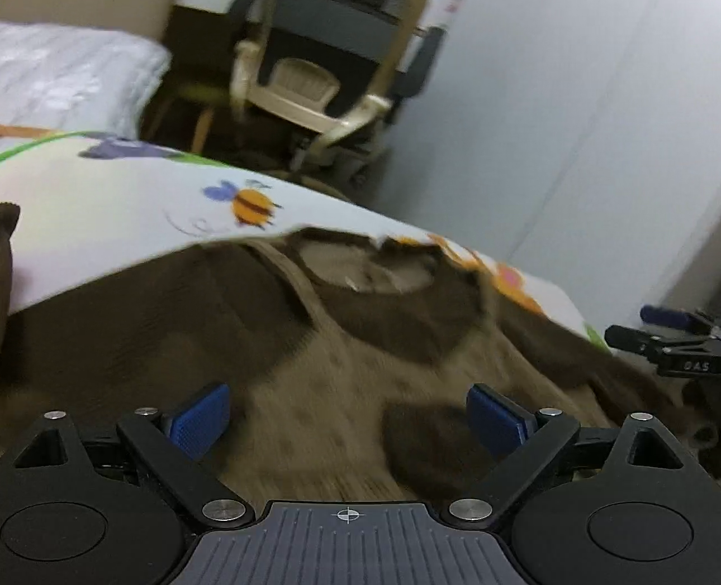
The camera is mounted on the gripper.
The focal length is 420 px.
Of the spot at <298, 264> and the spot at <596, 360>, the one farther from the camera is the spot at <596, 360>.
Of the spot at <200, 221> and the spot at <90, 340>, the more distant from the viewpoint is the spot at <200, 221>.
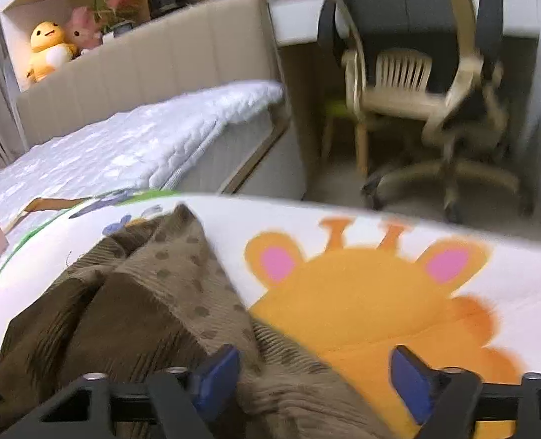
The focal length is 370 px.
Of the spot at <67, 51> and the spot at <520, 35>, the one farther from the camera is the spot at <67, 51>.
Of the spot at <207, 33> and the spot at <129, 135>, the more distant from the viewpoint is the spot at <207, 33>.
